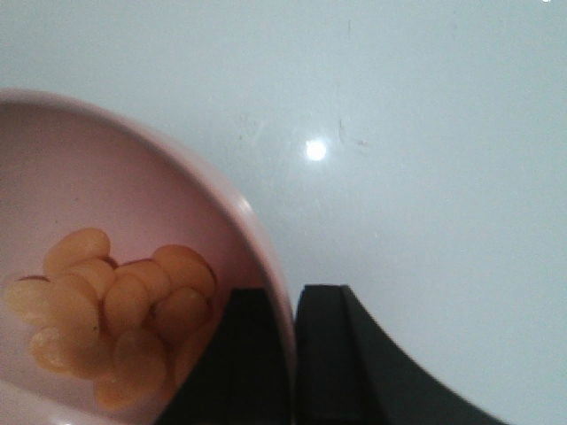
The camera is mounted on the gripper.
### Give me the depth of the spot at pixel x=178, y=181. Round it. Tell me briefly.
The depth of the spot at pixel x=178, y=181 is 14 cm.

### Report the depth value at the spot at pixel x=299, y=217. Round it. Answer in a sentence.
Relative to the camera, the spot at pixel x=299, y=217 sits at a depth of 30 cm.

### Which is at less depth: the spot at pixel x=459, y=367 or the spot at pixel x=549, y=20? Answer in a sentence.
Looking at the spot at pixel x=459, y=367 and the spot at pixel x=549, y=20, the camera sits closer to the spot at pixel x=459, y=367.

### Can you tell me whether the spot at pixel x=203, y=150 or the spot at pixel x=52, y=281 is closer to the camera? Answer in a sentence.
Out of the spot at pixel x=203, y=150 and the spot at pixel x=52, y=281, closest to the camera is the spot at pixel x=52, y=281.

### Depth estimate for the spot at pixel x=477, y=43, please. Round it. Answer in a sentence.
In this image, the depth of the spot at pixel x=477, y=43 is roughly 36 cm.

